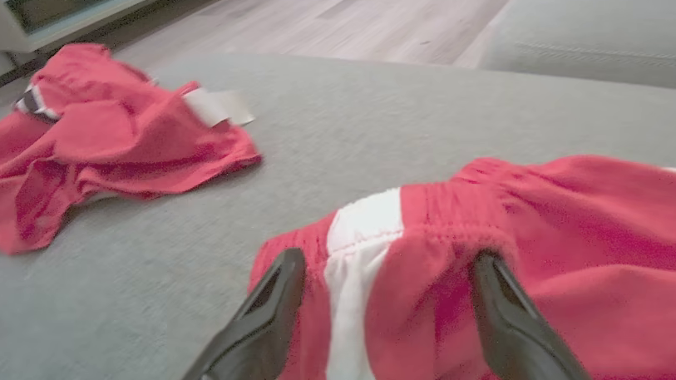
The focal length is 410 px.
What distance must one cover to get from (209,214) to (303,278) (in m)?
0.161

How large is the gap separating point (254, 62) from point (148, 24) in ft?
6.781

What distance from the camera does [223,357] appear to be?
76 mm

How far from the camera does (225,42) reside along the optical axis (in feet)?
5.760

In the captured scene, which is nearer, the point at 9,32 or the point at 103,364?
the point at 103,364

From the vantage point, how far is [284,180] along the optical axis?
25.8 cm

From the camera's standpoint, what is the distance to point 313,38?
1.599m

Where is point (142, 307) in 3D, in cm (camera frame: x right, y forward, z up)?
(-9.6, 20.8, -5.8)

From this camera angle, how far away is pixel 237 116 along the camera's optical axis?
31.8cm

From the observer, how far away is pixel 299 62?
0.439 m

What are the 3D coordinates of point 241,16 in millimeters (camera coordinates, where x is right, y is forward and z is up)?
(-438, 2017, 795)

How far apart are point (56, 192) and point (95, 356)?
141 millimetres

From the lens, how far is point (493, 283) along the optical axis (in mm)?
85

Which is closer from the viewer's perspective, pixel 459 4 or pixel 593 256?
pixel 593 256

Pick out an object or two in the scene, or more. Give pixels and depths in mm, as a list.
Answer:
- garment (637, 253): 130 mm

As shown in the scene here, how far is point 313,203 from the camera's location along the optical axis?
9.22 inches

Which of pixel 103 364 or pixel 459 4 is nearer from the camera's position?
pixel 103 364

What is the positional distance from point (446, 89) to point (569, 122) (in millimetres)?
100
